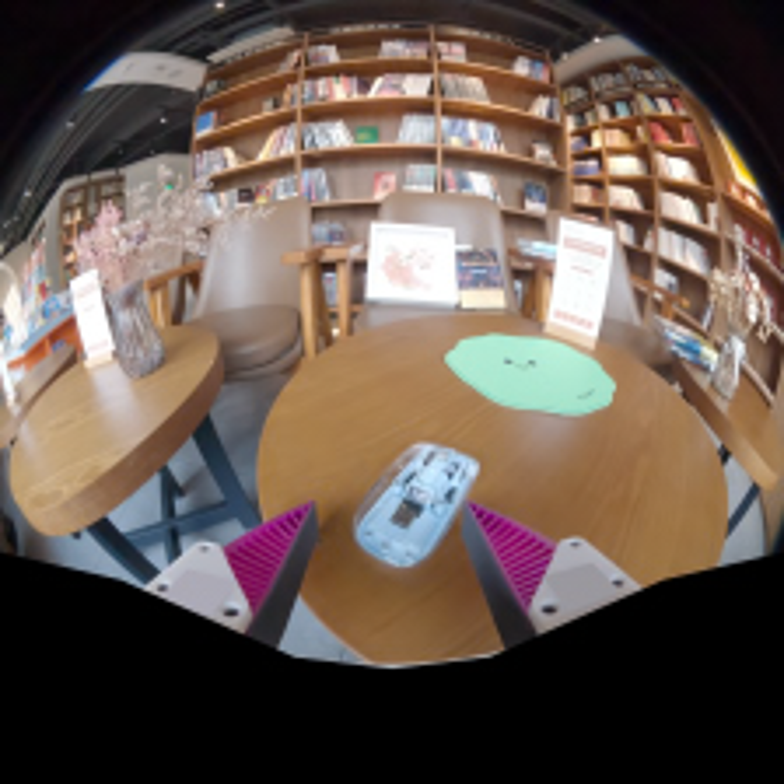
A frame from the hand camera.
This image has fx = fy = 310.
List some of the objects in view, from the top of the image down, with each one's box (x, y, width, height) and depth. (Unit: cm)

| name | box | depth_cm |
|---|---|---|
| book | [354, 126, 24, 18] | 150.9 |
| book | [402, 164, 36, 28] | 155.2 |
| book | [374, 172, 22, 28] | 174.2 |
| book | [522, 182, 24, 32] | 162.8 |
| brown leather chair | [354, 192, 164, 140] | 97.5 |
| brown leather chair | [189, 196, 123, 182] | 102.0 |
| brown leather chair | [546, 210, 126, 172] | 92.0 |
| white sign card | [546, 220, 66, 130] | 42.1 |
| white sign card | [364, 220, 94, 88] | 95.3 |
| book | [455, 245, 53, 63] | 94.4 |
| green placemat | [444, 332, 172, 84] | 37.7 |

